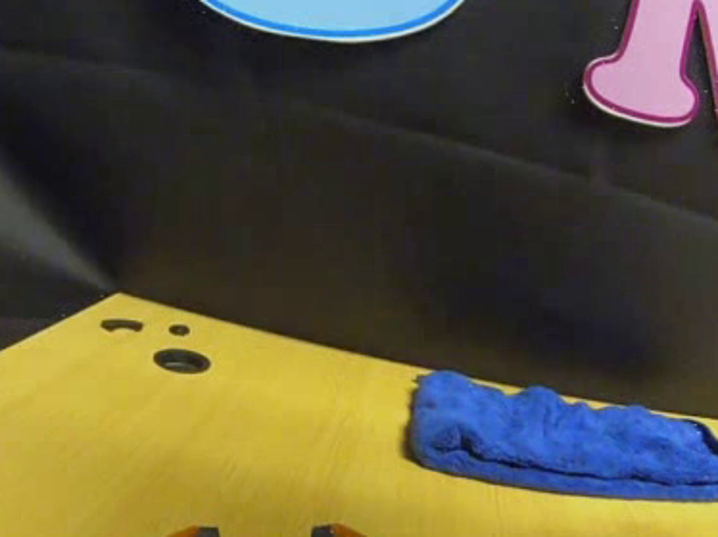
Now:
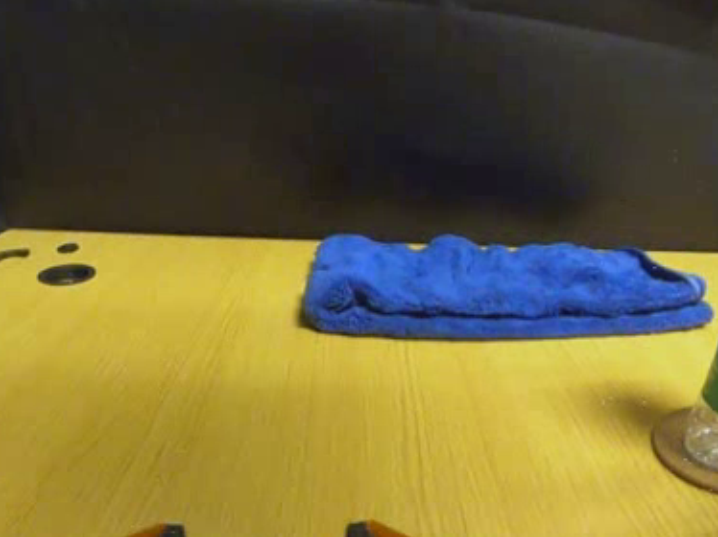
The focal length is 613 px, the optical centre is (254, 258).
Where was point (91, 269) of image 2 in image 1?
[204, 359]
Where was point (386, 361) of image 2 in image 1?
[482, 502]
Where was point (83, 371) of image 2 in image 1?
[205, 472]
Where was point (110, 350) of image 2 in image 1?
[229, 454]
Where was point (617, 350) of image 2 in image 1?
[671, 514]
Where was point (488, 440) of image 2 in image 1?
out of view
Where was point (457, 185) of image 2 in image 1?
[560, 339]
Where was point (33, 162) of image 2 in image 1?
[167, 241]
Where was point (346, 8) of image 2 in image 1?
[506, 163]
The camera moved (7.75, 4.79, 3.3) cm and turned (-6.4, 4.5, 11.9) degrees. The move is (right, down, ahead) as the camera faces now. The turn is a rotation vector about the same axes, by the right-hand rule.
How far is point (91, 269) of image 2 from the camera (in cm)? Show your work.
In image 1: (204, 359)
Lens distortion: too large to triangulate
Estimated depth: about 57.0 cm
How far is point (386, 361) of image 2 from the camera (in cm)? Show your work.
In image 1: (482, 502)
Lens distortion: too large to triangulate
Estimated depth: about 39.9 cm
